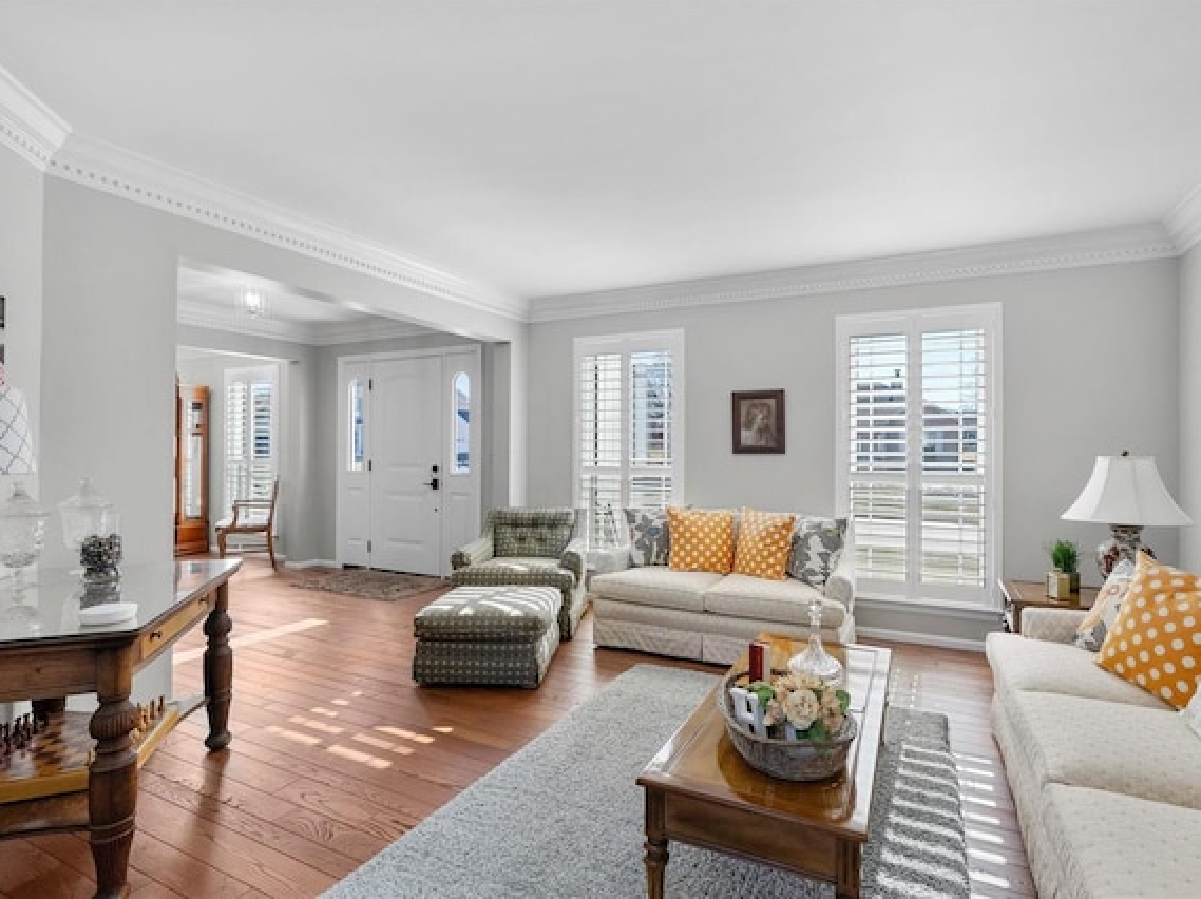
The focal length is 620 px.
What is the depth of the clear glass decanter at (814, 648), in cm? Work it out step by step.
Edges: (816, 600), (816, 678)
Real span ≈ 28.1 cm
Span in the image = 678 − 600 = 78 px
Depth = focal length × real span ÷ span in the image = 620 × 28.1 ÷ 78 = 223.4 cm
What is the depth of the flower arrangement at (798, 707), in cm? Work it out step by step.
Edges: (745, 689), (850, 700)
Real span ≈ 28.6 cm
Span in the image = √((850 − 745)² + (700 − 689)²) = 106 px
Depth = focal length × real span ÷ span in the image = 620 × 28.6 ÷ 106 = 167.3 cm
